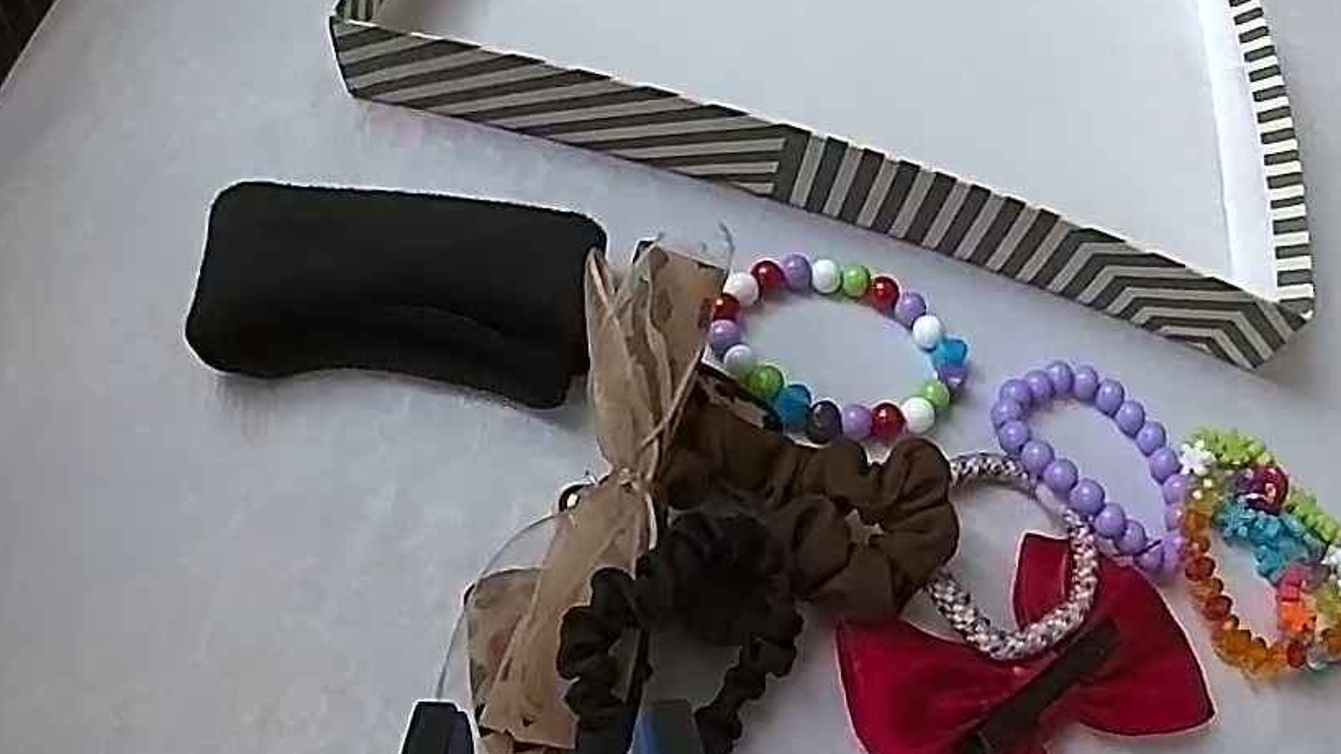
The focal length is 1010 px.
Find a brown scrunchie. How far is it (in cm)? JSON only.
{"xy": [869, 531], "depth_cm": 23.4}
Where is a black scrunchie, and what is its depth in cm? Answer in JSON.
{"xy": [715, 576], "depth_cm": 21.5}
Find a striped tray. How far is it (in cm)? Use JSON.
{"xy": [1243, 317], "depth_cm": 26.5}
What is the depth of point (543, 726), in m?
0.21
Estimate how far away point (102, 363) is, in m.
0.27
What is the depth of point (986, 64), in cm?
33.6
